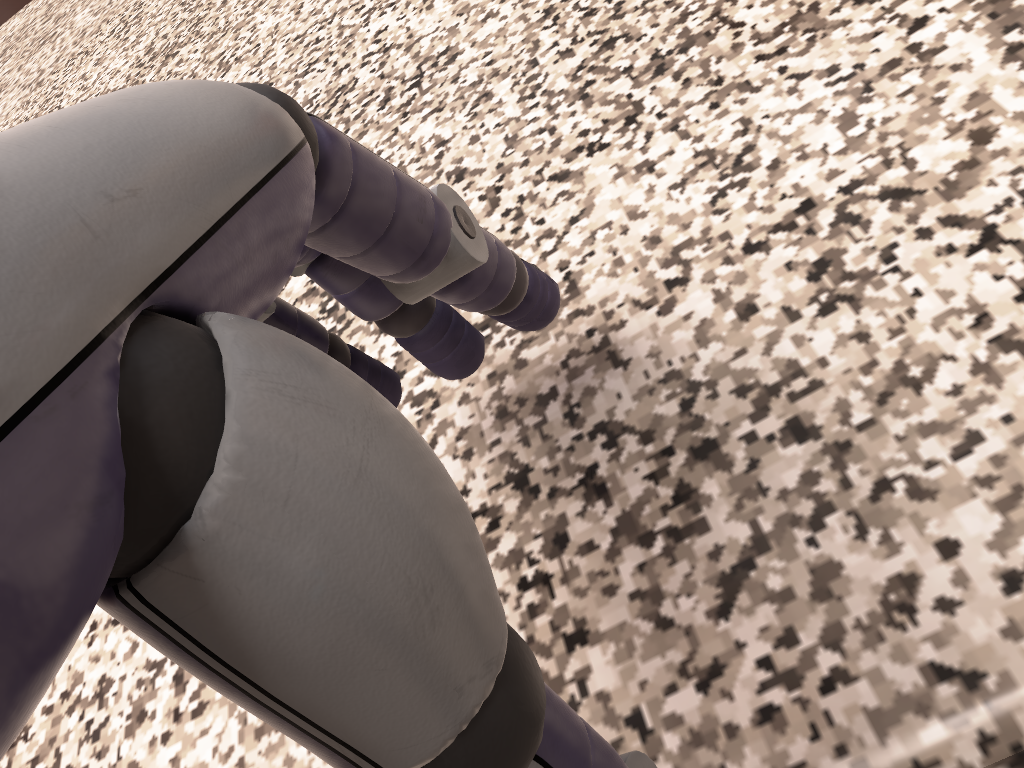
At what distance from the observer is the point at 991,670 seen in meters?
0.164

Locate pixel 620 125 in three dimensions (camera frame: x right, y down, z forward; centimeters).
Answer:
(3.6, -8.6, 31.0)

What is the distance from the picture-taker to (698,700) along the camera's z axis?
0.188 m

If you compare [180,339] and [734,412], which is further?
[734,412]

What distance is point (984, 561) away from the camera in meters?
0.175

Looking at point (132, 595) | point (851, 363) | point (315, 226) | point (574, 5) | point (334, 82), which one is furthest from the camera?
point (334, 82)

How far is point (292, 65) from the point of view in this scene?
486mm

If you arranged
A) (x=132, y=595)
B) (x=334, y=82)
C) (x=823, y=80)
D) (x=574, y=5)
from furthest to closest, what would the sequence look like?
(x=334, y=82), (x=574, y=5), (x=823, y=80), (x=132, y=595)

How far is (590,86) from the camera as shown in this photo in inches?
13.06

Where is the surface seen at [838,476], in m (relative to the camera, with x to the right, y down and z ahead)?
(0.070, 0.020, 0.200)

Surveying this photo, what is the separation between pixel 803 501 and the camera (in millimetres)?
201

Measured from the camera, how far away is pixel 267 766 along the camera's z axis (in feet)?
0.775

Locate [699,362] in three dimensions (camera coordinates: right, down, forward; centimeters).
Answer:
(4.7, -0.5, 23.7)

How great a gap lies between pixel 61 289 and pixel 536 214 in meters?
0.242

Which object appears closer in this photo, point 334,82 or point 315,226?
point 315,226

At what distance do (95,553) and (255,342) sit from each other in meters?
0.024

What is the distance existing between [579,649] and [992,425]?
3.87 inches

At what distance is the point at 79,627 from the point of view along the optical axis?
0.070 m

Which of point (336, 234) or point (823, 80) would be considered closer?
point (336, 234)

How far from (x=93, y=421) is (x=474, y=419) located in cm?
19.8

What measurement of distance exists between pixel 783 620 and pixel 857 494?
31 mm

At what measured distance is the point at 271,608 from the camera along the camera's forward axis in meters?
0.083
